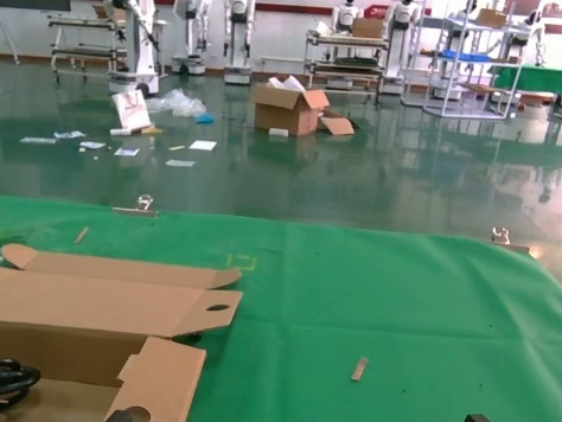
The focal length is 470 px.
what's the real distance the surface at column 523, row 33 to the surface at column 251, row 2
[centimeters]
288.9 centimeters.

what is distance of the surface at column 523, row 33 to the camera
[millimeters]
4618 millimeters.

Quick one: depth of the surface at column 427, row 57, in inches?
215.9 inches.

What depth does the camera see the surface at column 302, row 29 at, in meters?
5.670 meters.

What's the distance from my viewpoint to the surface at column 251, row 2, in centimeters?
538.4 centimeters.

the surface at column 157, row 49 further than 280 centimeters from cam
Yes.

